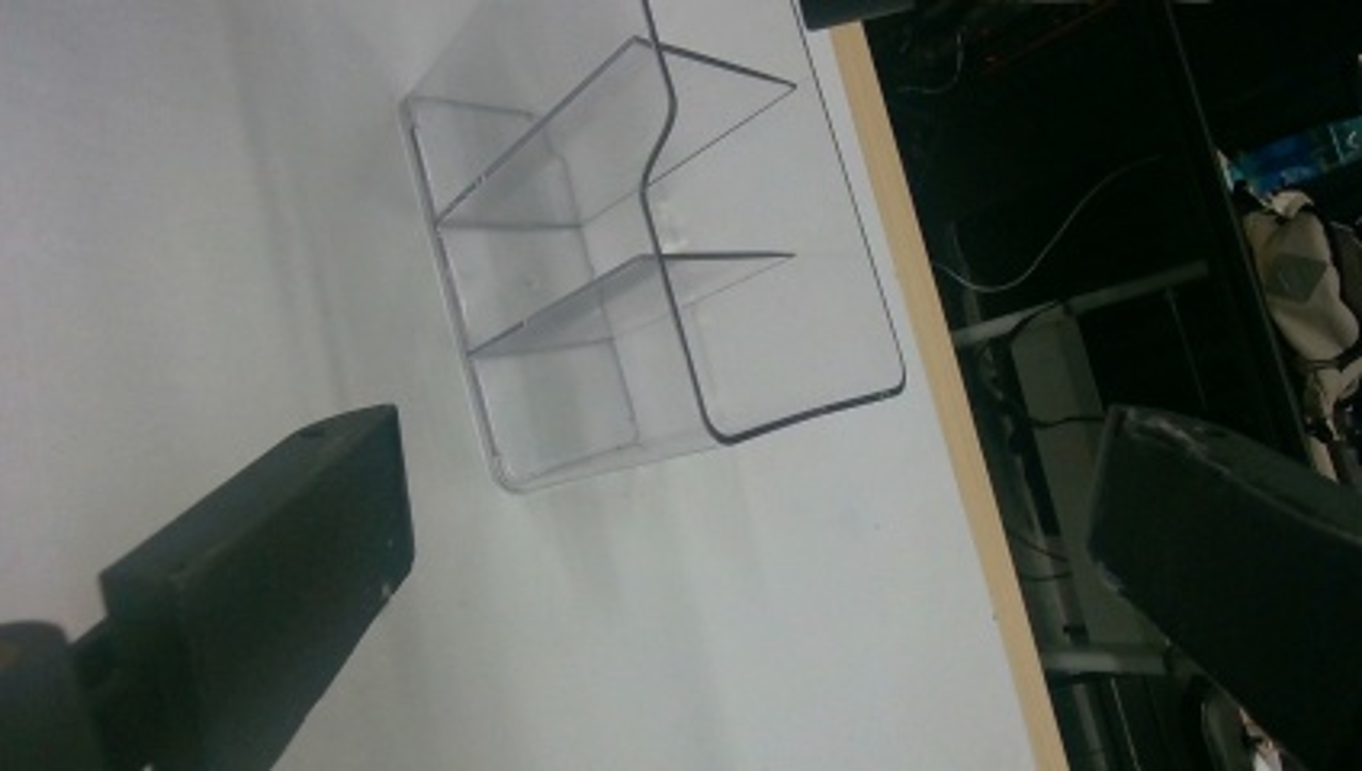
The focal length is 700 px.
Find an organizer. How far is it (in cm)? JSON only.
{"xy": [663, 297], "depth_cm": 14.4}
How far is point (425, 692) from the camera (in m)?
0.175
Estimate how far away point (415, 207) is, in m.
0.206
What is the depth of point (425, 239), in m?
0.206
